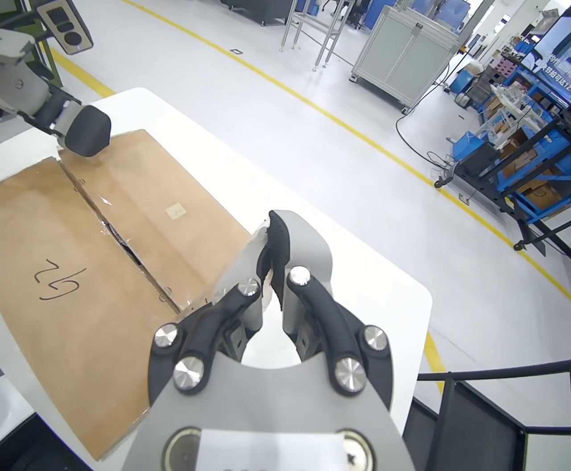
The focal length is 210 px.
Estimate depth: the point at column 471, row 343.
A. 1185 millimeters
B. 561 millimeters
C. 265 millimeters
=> A
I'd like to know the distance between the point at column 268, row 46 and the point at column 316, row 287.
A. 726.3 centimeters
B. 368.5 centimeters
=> B
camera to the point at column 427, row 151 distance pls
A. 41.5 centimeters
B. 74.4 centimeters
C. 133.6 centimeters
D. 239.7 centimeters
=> D
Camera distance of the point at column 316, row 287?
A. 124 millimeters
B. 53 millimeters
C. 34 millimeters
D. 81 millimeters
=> D
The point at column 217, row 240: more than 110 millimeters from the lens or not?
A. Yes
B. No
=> A
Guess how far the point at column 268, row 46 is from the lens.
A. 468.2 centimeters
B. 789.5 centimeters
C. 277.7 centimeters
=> C
